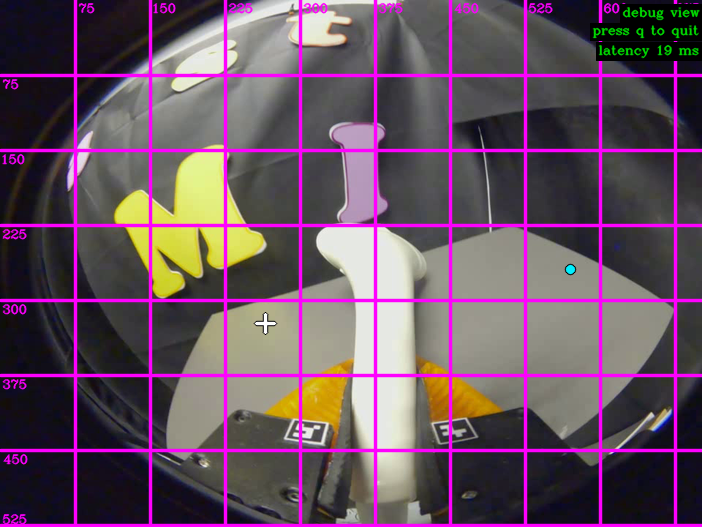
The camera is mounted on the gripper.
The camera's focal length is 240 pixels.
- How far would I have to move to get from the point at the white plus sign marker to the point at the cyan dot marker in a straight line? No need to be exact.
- 0.38 meters
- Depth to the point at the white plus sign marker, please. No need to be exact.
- 0.28 meters
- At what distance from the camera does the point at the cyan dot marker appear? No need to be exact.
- 0.18 meters
